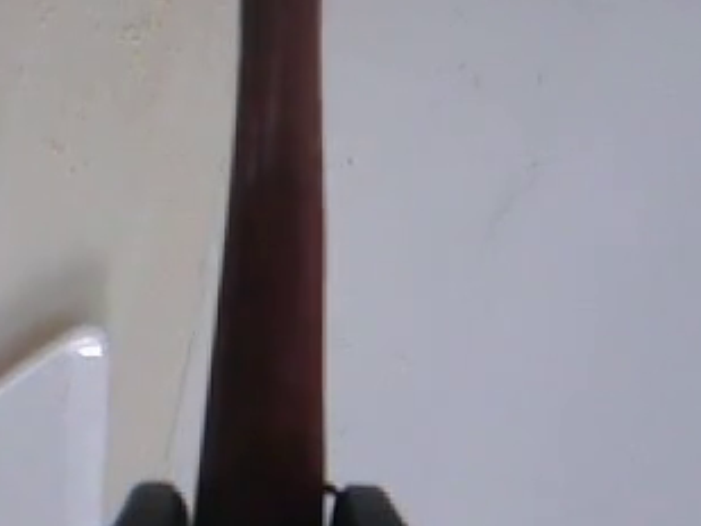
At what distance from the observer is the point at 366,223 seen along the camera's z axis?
57.5 centimetres

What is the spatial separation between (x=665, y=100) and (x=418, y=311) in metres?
0.159

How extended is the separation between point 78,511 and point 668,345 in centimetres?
31.6

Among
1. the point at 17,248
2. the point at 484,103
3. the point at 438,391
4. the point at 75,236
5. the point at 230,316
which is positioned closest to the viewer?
the point at 230,316

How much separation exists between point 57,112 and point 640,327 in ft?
0.903

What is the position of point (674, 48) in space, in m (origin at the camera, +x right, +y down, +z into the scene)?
(0.135, -0.090, 0.484)

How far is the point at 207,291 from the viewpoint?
2.085ft

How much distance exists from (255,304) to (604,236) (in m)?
0.427

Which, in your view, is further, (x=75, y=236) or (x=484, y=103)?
(x=484, y=103)

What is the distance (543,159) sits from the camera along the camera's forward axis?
52.3cm

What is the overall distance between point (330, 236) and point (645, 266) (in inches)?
6.34

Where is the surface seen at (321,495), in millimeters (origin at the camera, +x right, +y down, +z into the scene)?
(-3, 23, 110)

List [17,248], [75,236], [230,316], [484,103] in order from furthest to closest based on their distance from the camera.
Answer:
[484,103] → [75,236] → [17,248] → [230,316]

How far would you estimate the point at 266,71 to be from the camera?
0.111 m

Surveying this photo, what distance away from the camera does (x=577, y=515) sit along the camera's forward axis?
55.8 cm

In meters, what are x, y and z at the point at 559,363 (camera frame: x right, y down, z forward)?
(0.099, 0.048, 0.544)

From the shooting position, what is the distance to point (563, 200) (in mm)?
523

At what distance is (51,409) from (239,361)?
44.9 cm

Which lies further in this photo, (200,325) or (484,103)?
(200,325)

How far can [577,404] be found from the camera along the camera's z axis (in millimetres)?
544

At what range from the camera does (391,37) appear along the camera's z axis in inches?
21.43

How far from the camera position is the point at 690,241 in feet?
1.641

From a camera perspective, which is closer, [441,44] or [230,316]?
[230,316]
